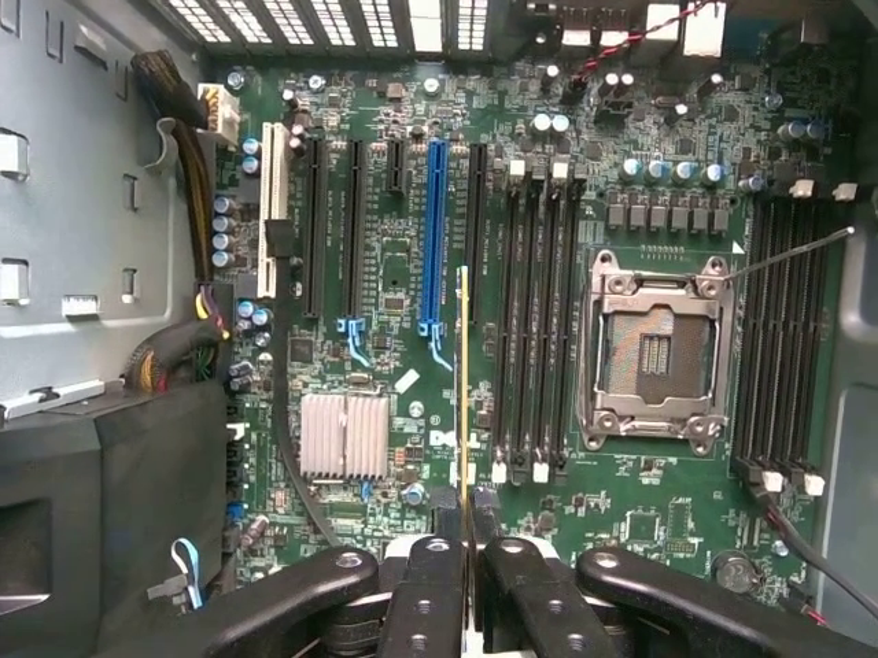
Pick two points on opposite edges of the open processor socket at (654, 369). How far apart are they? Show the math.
True size ≈ 8.3 cm
Edge pixels: (650, 436), (660, 273)
Apparent size = sqrt((660 - 650)^2 + (436 - 273)^2) = 163 px
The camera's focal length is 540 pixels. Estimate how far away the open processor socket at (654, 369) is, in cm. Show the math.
Depth = focal length * true size / apparent size = 540 * 8.3 / 163 = 27.5 cm
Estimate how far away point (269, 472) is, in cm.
29.0
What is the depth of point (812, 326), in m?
0.27
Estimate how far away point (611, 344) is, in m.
0.28
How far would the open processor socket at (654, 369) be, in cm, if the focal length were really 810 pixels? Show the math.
Depth = focal length * true size / apparent size = 810 * 8.3 / 163 = 41.2 cm
